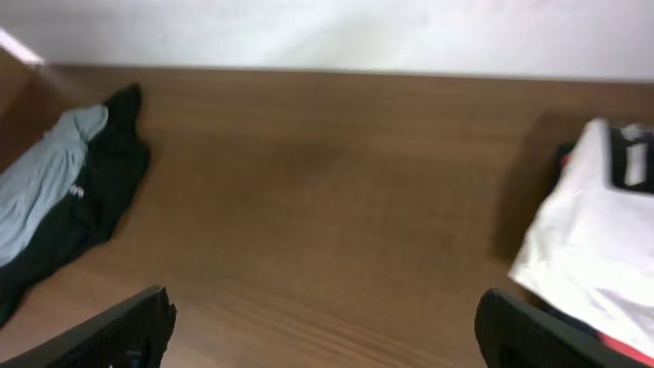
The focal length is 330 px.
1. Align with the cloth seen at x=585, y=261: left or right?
Right
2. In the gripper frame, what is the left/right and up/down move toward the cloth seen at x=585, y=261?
23.5cm right, then 11.6cm down
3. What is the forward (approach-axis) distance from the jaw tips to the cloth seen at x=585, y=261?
17.1cm
